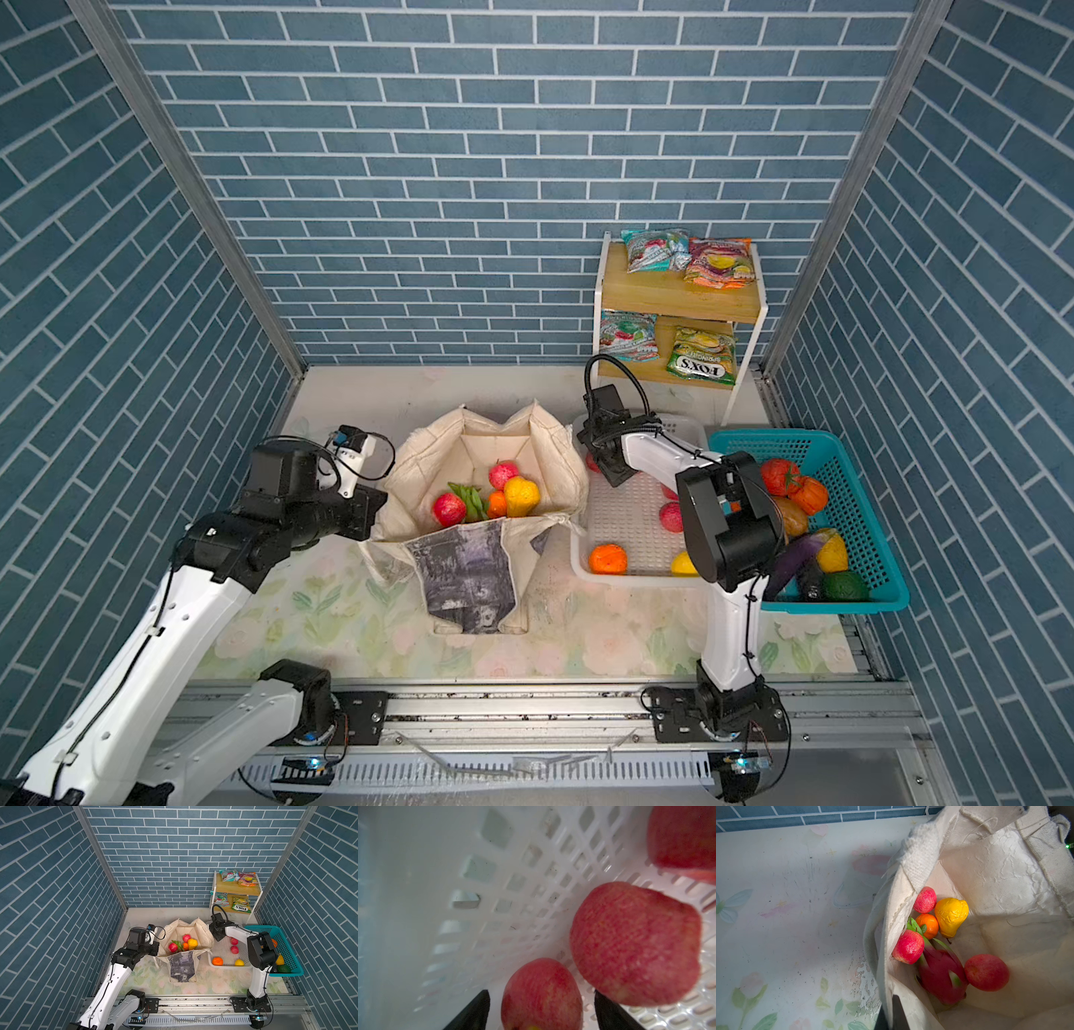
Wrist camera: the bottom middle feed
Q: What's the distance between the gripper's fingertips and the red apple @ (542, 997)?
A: 2.2cm, roughly.
